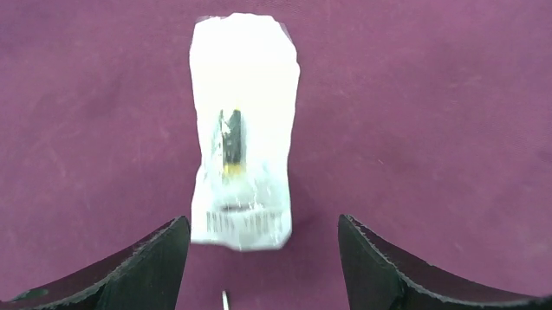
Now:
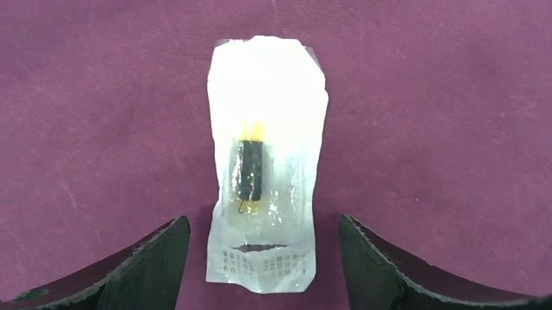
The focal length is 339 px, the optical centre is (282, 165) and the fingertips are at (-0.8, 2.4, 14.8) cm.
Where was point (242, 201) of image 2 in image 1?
[223, 165]
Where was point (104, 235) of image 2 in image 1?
[93, 202]
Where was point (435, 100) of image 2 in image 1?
[394, 71]
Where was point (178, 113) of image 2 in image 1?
[162, 85]
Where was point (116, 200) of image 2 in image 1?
[104, 169]
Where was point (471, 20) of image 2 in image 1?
[425, 1]
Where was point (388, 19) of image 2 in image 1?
[352, 0]
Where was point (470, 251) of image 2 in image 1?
[427, 206]
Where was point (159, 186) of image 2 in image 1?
[145, 155]
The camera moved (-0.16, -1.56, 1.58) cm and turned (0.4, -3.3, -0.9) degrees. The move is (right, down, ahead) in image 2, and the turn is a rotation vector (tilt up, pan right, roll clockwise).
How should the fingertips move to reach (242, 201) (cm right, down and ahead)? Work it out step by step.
Same point in image 1: (223, 165)
Lens distortion: small
Without the rotation = (223, 165) rotated by (-0.4, 3.3, 0.9) degrees = (243, 167)
Disparity in y = 167 - 201 = -34 px
Pixels from centre = 167 - 165 = 2 px
Depth = (focal length * move down - pixels from centre * move ahead) / disparity = (339 * (-1.56) - 2 * 1.58) / (-34) = (-528.84 - 3.16) / (-34) = -532 / (-34) = 15.6 cm
Right of the camera = (x - centre x) * depth / focal length = (242 - 282) * 15.6 / 339 = -1.8 cm
Down from the camera = (y - centre y) * depth / focal length = (201 - 165) * 15.6 / 339 = 1.7 cm
Offset = (right, down, depth) - fingertips = (-1.8, 1.7, 15.6) - (-0.8, 2.4, 14.8) = (-1.0, -0.7, 0.8) cm
Between the fingers? maybe
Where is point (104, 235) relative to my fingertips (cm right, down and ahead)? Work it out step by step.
Same point in image 1: (93, 202)
Lens distortion: small
Without the rotation = (93, 202) rotated by (-0.4, 3.3, 0.9) degrees = (117, 201)
Disparity in y = 201 - 235 = -34 px
Pixels from centre = 201 - 165 = 36 px
Depth = (focal length * move down - pixels from centre * move ahead) / disparity = (339 * (-1.56) - 36 * 1.58) / (-34) = (-528.84 - 56.88) / (-34) = -585.72 / (-34) = 17.2 cm
Right of the camera ~ -9.2 cm
Down from the camera ~ 3.6 cm
Offset = (right, down, depth) - fingertips = (-9.2, 3.6, 17.2) - (-0.8, 2.4, 14.8) = (-8.4, 1.2, 2.4) cm
Between the fingers? no
